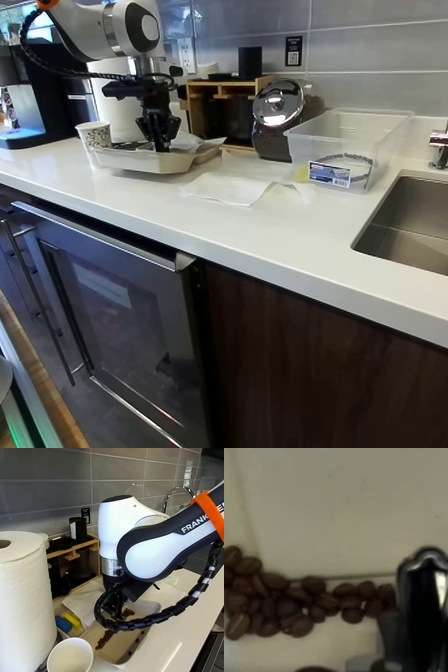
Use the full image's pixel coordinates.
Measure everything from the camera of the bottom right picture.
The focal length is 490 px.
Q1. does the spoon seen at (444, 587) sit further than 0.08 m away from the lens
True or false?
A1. true

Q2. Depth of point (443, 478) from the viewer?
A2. 0.174 m

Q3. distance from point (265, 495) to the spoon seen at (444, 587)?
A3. 0.070 m

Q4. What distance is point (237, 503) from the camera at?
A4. 0.180 m

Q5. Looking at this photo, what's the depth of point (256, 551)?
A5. 0.190 m

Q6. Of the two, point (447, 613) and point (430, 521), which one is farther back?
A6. point (430, 521)

